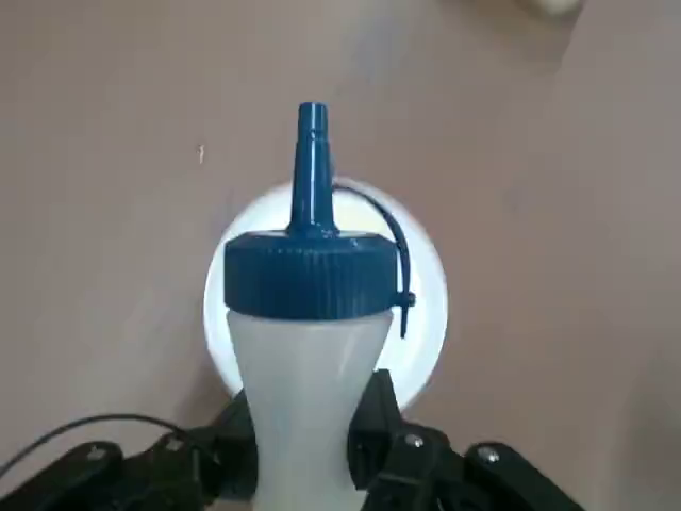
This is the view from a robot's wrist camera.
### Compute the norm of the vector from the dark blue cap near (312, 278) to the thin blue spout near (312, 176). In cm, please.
~3.1 cm

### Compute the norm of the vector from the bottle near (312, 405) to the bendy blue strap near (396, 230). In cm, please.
~23.4 cm

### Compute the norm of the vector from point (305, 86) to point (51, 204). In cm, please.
~21.1 cm

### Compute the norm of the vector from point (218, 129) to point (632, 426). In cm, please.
~45.8 cm

